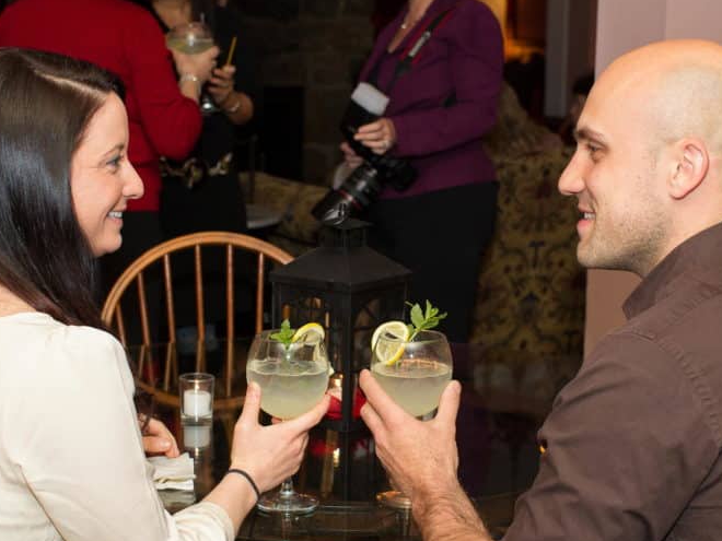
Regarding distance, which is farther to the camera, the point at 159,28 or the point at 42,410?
the point at 159,28

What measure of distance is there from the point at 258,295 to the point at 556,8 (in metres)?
5.68

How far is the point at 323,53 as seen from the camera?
758 cm

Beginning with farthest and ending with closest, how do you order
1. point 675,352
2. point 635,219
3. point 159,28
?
point 159,28 > point 635,219 > point 675,352

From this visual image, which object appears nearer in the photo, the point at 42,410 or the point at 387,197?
the point at 42,410

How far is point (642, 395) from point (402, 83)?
7.13 feet

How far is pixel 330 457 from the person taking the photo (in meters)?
1.84

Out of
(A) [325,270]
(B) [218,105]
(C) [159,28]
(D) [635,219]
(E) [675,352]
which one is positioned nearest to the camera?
(E) [675,352]

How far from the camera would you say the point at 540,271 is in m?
4.24

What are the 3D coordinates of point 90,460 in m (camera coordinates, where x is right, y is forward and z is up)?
(-0.29, 1.27, -0.20)

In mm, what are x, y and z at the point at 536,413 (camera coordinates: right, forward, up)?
(305, 2089, -249)

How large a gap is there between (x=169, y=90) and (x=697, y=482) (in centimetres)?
199

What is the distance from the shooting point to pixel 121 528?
130 cm

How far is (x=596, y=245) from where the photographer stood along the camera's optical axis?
4.86ft

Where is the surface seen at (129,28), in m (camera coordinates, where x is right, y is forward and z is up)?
(-0.54, 2.81, 0.56)

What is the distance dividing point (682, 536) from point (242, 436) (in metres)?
0.61

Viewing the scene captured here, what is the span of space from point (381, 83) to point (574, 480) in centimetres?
223

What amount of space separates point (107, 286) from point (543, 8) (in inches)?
216

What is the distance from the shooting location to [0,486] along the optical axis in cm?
131

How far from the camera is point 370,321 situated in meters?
1.87

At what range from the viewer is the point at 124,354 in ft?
4.39

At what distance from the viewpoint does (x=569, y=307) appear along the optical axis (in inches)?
168

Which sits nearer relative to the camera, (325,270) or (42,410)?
(42,410)
